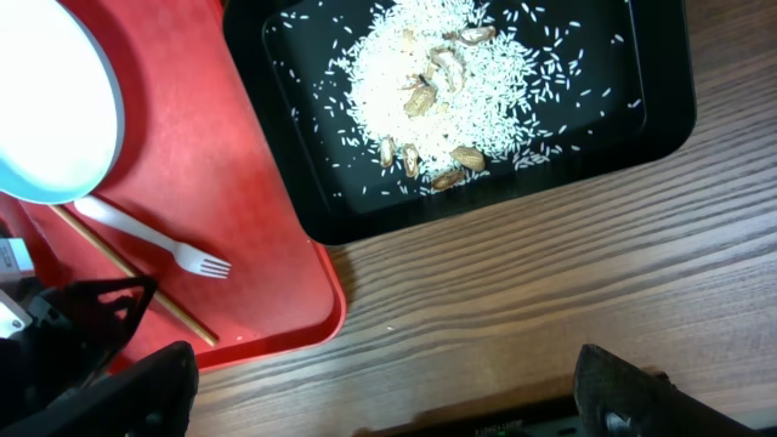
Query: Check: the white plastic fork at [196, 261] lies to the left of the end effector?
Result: Yes.
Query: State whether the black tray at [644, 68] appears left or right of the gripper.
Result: Right.
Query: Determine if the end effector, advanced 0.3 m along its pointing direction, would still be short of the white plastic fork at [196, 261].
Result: No.
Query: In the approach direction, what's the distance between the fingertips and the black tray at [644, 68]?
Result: About 21.0 cm.
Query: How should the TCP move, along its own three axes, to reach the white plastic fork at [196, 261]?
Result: 17.7 cm to the left, 11.7 cm down, 24.1 cm forward.
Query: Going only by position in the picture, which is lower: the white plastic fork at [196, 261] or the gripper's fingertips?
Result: The gripper's fingertips.
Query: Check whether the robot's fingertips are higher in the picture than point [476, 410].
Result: Yes.
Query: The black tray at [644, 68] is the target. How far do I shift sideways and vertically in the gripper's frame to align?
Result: 17.3 cm to the right, 5.3 cm up.
